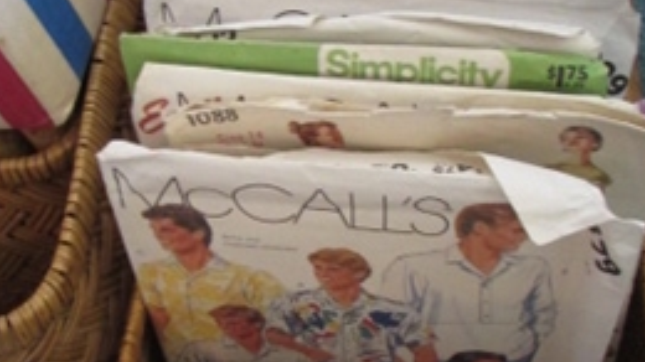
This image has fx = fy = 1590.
Tell me if the spot at (x=21, y=229) is farther away than the spot at (x=514, y=353). Write 1 for yes and 0 for no.
Answer:
1
Could you check if the mccall's pattern envelope is closer to the camera than 30 centimetres? Write 1 for yes and 0 for no.
Answer:
0
Camera-to-spot at (x=157, y=50) range? Roughly is fine. Don't use digits.
Answer:
Forty-seven centimetres
Find the depth of the spot at (x=442, y=100). Roughly is fine. Don't use digits.
Answer:
Forty-four centimetres
